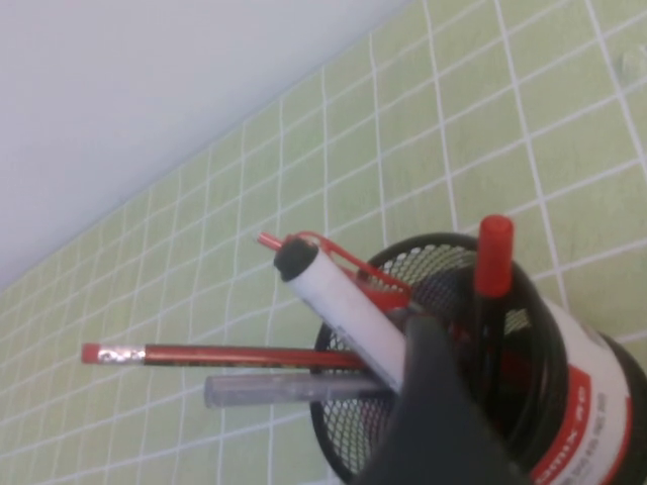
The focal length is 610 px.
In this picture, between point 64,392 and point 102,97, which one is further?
point 64,392

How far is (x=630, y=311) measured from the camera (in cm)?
25.3

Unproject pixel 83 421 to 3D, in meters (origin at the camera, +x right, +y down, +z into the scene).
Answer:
(-0.203, 0.152, 0.540)

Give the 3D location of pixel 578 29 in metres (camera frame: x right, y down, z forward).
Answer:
(0.141, -0.118, 0.329)

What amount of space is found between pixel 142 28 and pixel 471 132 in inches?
10.62

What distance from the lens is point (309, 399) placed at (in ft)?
0.678

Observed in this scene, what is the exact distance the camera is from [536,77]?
1.104 feet

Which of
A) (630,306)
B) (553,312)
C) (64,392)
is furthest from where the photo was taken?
(64,392)

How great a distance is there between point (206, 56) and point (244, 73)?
33mm

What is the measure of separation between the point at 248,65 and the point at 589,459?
0.401 m

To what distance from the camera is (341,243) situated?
1.291 feet

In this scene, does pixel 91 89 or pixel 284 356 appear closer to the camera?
pixel 284 356

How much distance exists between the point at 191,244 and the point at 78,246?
0.763 ft

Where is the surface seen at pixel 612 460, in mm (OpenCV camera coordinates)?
(98, 70, 203)

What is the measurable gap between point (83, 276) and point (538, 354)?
1.852 feet

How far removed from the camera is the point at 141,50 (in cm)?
48.6

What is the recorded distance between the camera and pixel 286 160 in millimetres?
474

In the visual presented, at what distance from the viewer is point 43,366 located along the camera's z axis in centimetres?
63.9

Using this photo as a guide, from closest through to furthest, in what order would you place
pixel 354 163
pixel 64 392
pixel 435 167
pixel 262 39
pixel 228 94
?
pixel 435 167
pixel 354 163
pixel 262 39
pixel 228 94
pixel 64 392

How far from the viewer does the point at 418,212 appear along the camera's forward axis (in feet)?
1.174

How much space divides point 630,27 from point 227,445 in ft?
1.089

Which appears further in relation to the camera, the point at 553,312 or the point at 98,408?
the point at 98,408

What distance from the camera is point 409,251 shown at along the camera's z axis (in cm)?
21.8
